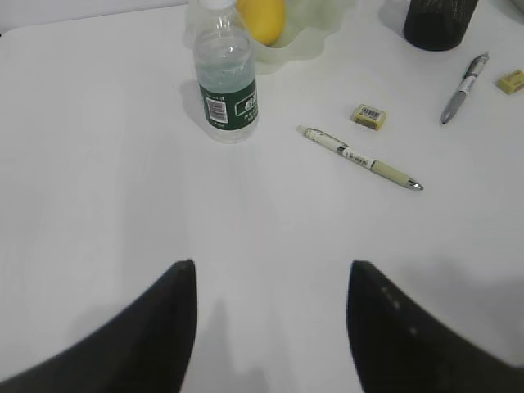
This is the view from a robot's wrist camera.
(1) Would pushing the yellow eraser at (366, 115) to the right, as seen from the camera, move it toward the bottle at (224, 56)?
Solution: no
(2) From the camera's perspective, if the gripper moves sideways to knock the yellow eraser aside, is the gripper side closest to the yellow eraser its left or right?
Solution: right
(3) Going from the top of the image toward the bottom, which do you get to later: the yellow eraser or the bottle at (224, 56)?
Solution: the yellow eraser
